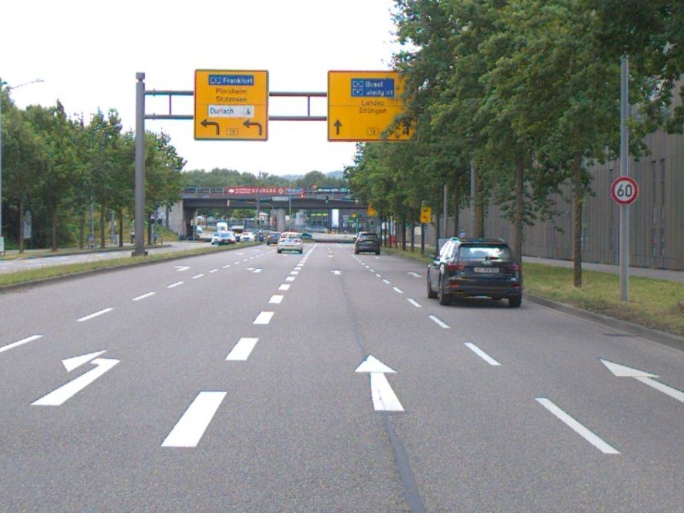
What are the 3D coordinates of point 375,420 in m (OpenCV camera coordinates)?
(0.27, 1.25, 10.07)

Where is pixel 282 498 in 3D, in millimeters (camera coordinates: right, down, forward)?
(-341, 1309, 7146)

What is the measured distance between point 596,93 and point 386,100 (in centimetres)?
2480

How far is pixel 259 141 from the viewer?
179 ft

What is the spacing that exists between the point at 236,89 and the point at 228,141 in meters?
2.19

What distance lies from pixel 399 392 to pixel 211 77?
144 feet

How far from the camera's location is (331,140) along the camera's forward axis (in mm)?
54615

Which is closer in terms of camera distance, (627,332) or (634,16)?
(627,332)

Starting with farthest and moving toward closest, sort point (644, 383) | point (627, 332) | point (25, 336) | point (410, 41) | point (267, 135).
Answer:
point (267, 135) → point (410, 41) → point (627, 332) → point (25, 336) → point (644, 383)

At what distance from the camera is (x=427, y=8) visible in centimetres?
4890

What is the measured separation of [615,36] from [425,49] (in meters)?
24.2

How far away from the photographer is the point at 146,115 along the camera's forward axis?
54680 mm

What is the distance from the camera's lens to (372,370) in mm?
13875

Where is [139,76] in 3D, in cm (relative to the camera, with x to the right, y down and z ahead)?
(-885, -748, 5449)

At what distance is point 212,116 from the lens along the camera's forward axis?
54.5 m

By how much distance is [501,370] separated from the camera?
14.0m

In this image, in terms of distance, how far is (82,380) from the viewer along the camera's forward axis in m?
12.5

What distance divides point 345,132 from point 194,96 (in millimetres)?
6750

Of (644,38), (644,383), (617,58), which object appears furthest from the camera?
(617,58)

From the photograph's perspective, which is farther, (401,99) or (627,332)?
(401,99)

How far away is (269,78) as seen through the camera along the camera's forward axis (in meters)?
56.9

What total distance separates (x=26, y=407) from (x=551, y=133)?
82.8ft

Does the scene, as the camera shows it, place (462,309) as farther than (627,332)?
Yes
